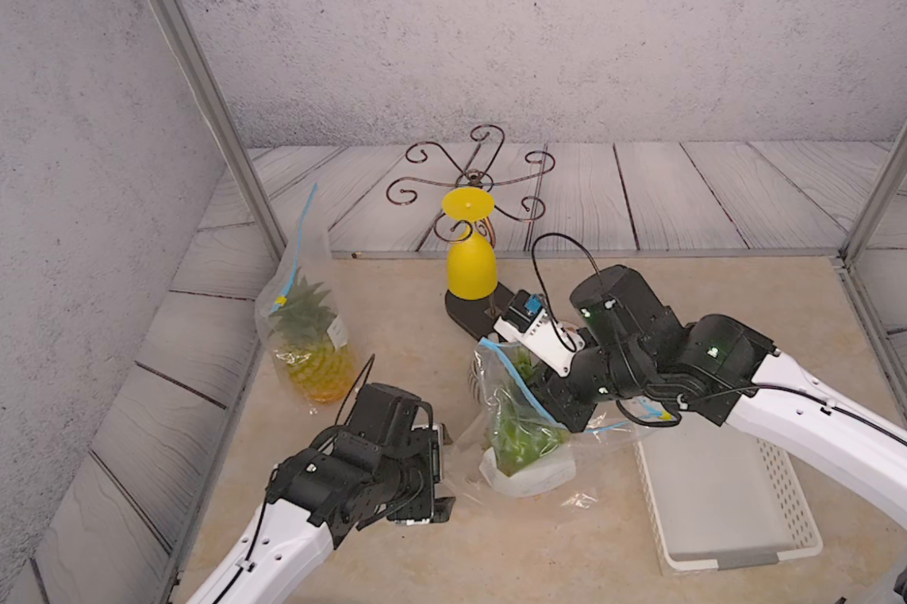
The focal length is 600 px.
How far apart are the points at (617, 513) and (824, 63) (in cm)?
78.2
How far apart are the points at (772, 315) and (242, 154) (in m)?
1.017
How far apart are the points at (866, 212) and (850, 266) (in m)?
0.141
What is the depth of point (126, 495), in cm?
79.8
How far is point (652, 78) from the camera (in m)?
0.987
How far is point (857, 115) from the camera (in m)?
1.036
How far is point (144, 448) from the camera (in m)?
0.834
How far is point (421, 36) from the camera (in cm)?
93.6
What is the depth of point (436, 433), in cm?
72.7
